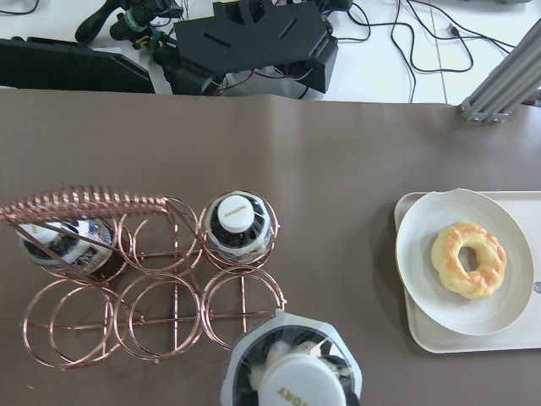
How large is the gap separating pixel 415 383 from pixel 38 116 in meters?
0.654

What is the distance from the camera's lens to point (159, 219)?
21.80 inches

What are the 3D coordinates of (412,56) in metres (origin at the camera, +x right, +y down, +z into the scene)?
(0.288, -0.304, 0.801)

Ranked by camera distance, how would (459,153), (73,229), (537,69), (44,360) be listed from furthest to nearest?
(459,153) > (537,69) > (44,360) > (73,229)

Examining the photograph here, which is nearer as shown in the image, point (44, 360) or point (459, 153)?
point (44, 360)

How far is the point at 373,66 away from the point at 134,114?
47.3cm

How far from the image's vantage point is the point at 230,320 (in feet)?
1.690

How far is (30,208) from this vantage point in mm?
229

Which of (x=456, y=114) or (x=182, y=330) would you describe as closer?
(x=182, y=330)

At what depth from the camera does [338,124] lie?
62.1cm

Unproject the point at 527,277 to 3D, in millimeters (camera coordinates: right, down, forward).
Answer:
(357, 100, 544)

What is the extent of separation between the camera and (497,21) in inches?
33.44

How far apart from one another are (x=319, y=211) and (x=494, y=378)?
316 millimetres

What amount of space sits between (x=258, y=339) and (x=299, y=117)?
476 mm

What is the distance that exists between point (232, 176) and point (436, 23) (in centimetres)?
59.2

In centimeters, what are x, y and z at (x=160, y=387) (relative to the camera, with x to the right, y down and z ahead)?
(-13.7, 22.5, 48.4)

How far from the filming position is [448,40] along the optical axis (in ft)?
2.694

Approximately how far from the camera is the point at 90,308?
20.05 inches

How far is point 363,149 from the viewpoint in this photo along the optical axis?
0.610 metres

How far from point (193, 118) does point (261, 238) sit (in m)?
0.311

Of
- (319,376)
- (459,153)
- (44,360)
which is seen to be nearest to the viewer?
(319,376)

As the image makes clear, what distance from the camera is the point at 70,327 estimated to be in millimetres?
498

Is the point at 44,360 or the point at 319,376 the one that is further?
the point at 44,360
